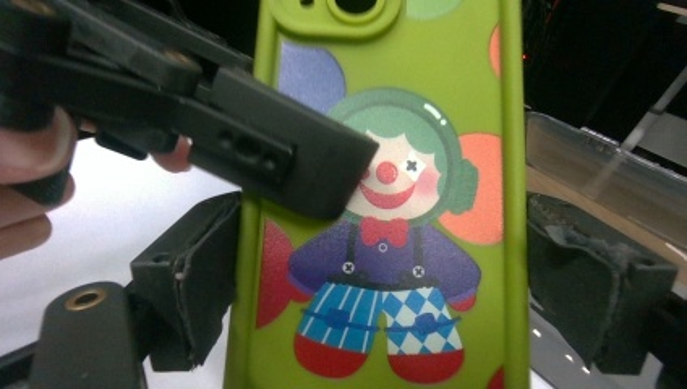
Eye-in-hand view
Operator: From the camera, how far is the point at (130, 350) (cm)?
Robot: ~4.9 cm
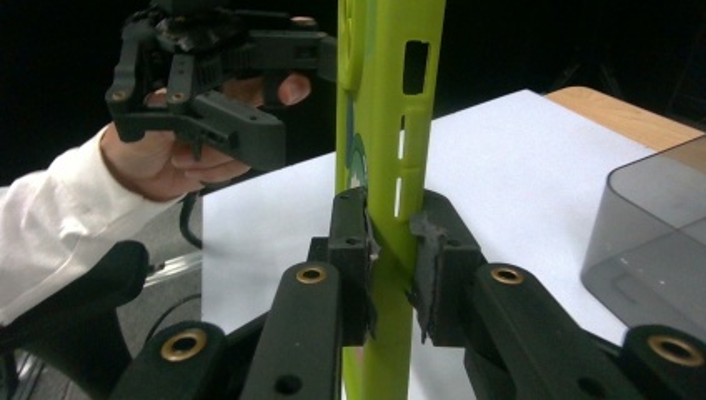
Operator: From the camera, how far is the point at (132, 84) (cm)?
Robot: ~15.7 cm
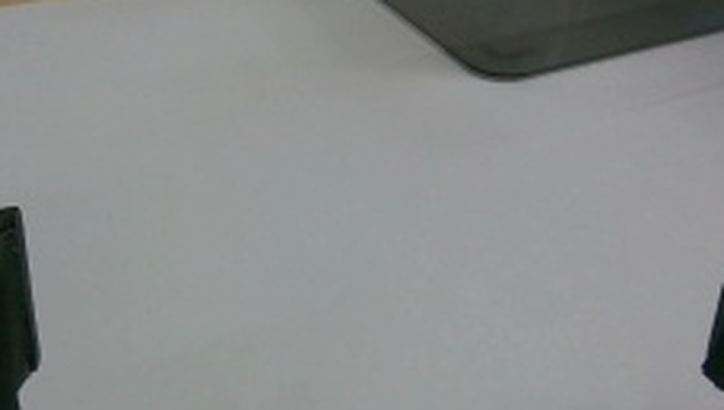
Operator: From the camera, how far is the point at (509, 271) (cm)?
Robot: ~22.8 cm
